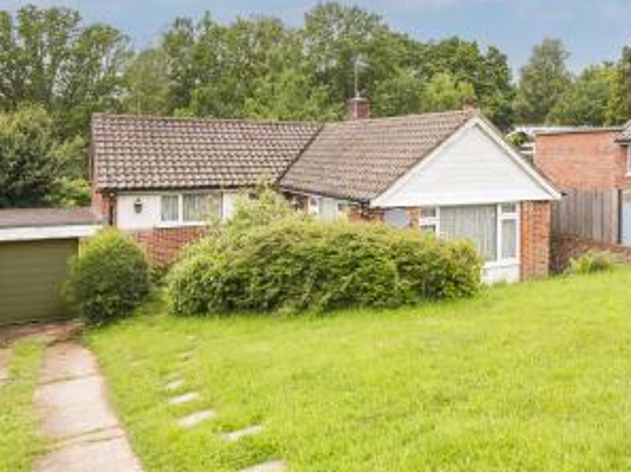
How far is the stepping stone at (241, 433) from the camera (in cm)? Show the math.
Edge pixels: (224, 438), (263, 426)
Physical size ≈ 37.1 cm
Size in the image = √((263 - 224)² + (438 - 426)²) = 41 px
Focal length ≈ 710 px
Distance = focal length · physical size / size in the image = 710 · 37.1 / 41 = 642.5 cm
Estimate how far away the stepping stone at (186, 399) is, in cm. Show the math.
Edge pixels: (168, 403), (199, 394)
Physical size ≈ 37.4 cm
Size in the image = √((199 - 168)² + (403 - 394)²) = 32 px
Distance = focal length · physical size / size in the image = 710 · 37.4 / 32 = 829.8 cm
